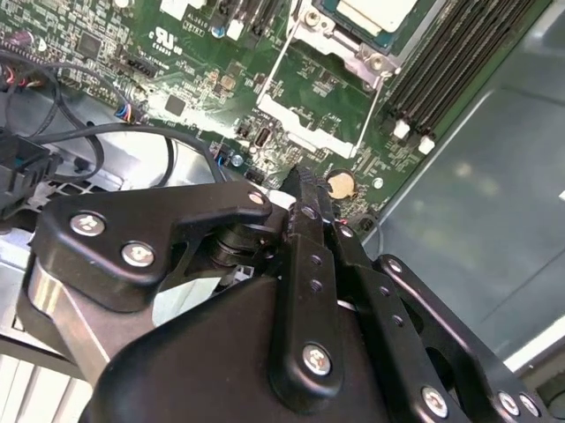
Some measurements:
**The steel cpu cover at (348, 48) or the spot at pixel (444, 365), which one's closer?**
the spot at pixel (444, 365)

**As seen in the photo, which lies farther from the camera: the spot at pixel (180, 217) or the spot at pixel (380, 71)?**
the spot at pixel (380, 71)

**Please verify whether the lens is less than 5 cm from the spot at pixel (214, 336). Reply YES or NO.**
NO

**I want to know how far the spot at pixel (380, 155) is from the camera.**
24.2 cm

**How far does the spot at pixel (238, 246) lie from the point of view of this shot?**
11.0 cm

